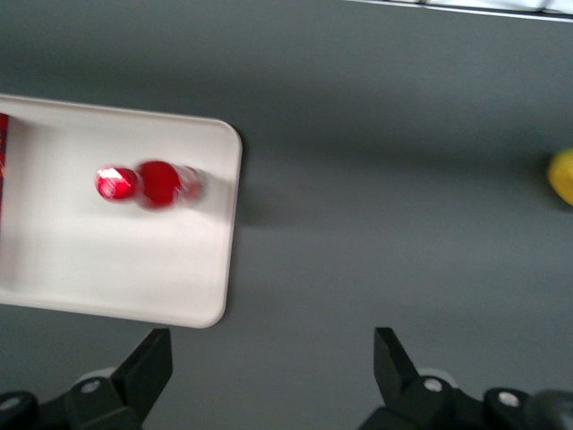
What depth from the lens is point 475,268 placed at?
456mm

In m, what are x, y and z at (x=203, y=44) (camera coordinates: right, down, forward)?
(-0.110, -0.216, 0.433)

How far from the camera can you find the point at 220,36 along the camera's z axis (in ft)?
1.419

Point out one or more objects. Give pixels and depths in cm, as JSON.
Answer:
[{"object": "tray", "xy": [107, 261], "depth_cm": 44.9}]

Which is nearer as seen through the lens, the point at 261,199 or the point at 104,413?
the point at 104,413

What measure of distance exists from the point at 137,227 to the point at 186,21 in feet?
0.887

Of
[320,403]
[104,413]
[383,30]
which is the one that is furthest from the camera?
[320,403]

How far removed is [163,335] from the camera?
5.32 inches

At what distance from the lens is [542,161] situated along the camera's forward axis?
447mm

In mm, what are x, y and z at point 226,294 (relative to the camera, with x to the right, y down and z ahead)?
(-84, 104, 454)

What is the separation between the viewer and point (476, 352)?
1.522ft

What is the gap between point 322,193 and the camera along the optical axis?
44.7 cm

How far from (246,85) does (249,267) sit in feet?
0.766

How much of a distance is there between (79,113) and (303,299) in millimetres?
376

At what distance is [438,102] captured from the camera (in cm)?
44.1

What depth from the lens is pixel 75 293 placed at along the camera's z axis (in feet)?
1.483

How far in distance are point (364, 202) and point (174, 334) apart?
1.005 ft
